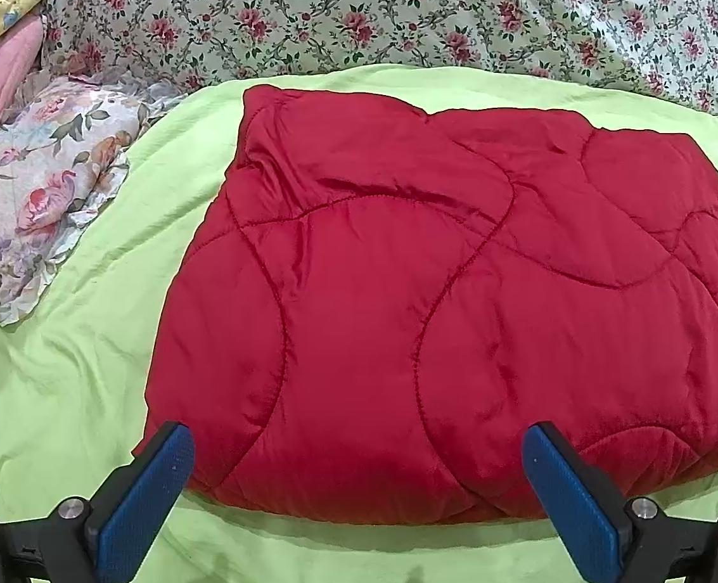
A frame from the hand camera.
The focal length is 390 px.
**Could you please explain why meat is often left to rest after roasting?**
Resting helps the meat keep more of its juices when it is cut.

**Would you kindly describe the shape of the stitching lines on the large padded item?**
Curved and wavy

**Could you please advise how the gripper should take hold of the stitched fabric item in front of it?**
Pinch a folded edge gently

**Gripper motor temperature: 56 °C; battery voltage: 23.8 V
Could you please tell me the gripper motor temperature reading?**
56 °C

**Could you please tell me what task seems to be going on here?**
Folding or handling bedding

**Between the red quilt at (478, 315) and pixel (310, 59), which is further from where the shot was taken?**
pixel (310, 59)

